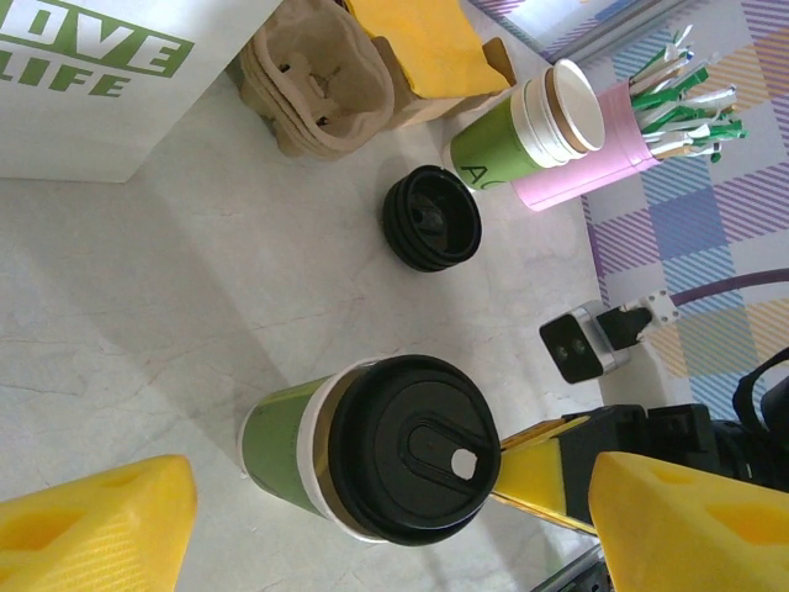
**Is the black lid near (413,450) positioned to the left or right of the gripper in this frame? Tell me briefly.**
Right, as far as I can tell.

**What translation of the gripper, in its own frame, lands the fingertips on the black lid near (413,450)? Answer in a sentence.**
You'd move 0.4 inches to the right, 3.2 inches down and 3.7 inches forward.

